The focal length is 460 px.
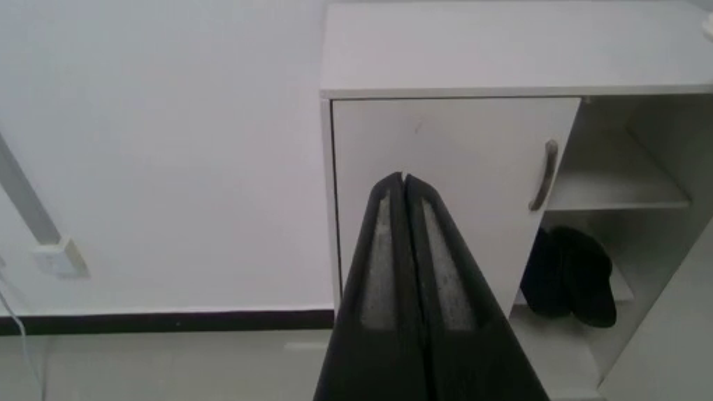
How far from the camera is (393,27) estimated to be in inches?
20.91

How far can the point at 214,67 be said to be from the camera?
0.676 metres

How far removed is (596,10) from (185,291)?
0.903 m

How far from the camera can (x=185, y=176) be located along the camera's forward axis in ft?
2.609

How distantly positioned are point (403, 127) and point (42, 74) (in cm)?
57.1

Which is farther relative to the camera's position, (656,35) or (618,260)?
(618,260)

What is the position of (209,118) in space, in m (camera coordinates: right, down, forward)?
(-0.232, -0.130, 0.727)

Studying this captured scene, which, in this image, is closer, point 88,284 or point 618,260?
point 618,260

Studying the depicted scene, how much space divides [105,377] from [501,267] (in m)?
0.897

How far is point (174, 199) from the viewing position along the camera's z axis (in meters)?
0.826

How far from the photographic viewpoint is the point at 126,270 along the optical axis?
3.084 feet

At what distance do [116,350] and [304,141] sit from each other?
693mm

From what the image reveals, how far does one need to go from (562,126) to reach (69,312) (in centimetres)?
107.0

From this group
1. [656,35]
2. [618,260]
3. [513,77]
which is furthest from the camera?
[618,260]

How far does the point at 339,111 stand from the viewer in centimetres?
41.2

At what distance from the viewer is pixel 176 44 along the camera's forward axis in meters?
0.652

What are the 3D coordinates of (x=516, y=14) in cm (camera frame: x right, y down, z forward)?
(20.1, -23.3, 57.0)

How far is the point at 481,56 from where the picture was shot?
459mm

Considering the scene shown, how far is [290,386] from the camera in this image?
0.971 m

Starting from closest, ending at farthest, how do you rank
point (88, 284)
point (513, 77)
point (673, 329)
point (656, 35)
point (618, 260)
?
point (513, 77) < point (656, 35) < point (673, 329) < point (618, 260) < point (88, 284)

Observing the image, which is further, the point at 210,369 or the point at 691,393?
the point at 210,369

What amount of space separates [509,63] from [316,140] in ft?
1.221

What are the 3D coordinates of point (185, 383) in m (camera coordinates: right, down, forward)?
(-0.368, 0.394, 0.979)
